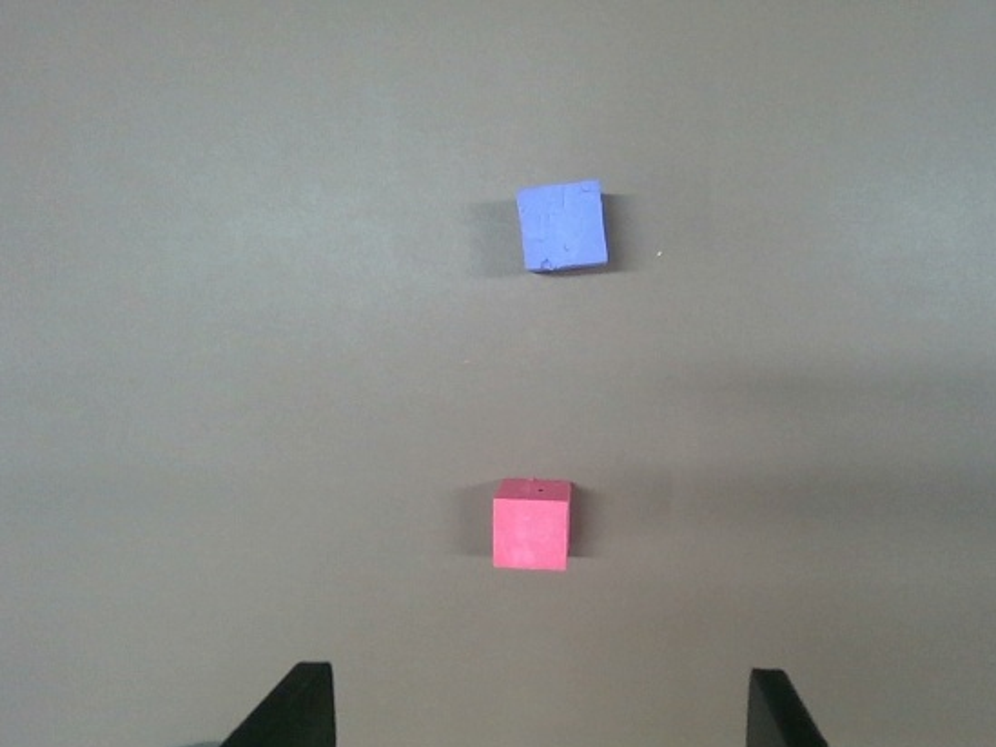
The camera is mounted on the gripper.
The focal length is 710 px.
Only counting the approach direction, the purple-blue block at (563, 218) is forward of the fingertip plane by 37.0 cm.
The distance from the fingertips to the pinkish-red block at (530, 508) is 40.1 cm.
